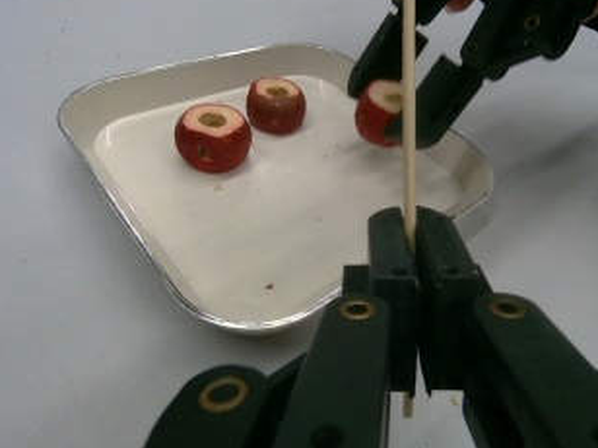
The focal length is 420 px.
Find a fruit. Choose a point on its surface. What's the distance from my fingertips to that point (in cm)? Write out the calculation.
Where the fingertips would meet: at (397, 247), depth ≈ 11.4 cm
Fruit: at (214, 132), depth ≈ 17.2 cm
Ahead = object depth - fingertip depth = 17.2 - 11.4 = 5.8 cm
Right of the fingertips ≈ -7.0 cm
Down from the fingertips ≈ -4.3 cm
Straight-line distance = sqrt(ahead^2 + right^2 + down^2) = sqrt(5.8^2 + (-7.0)^2 + (-4.3)^2) = 10.1 cm
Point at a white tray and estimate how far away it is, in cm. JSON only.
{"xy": [251, 233], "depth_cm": 16.6}
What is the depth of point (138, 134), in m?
0.193
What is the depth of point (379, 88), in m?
0.185
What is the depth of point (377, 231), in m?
0.094
